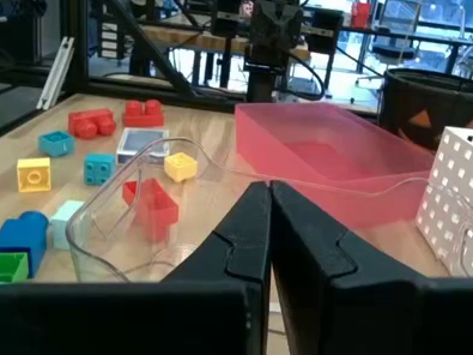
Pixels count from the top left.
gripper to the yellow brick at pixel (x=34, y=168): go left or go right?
The yellow brick at pixel (x=34, y=168)? left.
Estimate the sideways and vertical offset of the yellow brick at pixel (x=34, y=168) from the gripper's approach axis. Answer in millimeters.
You'd move 232 mm left and 122 mm down.
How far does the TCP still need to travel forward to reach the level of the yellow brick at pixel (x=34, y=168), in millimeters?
286 mm in the pointing direction.
